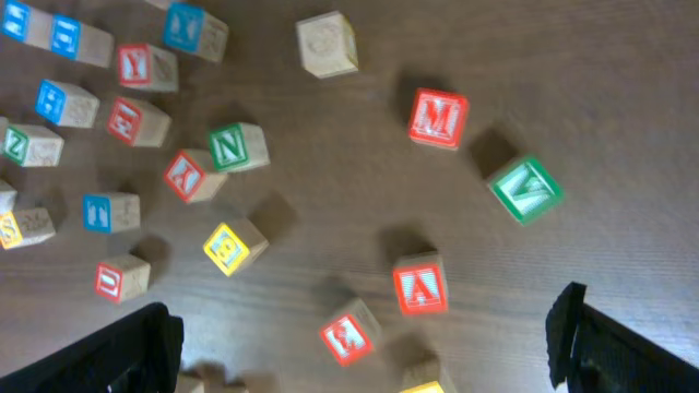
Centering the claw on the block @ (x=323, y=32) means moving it 0.016 meters to the left and 0.073 meters up.
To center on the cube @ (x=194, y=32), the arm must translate left.
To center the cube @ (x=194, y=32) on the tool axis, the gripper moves 0.113 meters to the left and 0.073 meters up.
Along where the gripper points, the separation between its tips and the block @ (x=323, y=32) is 0.183 meters.
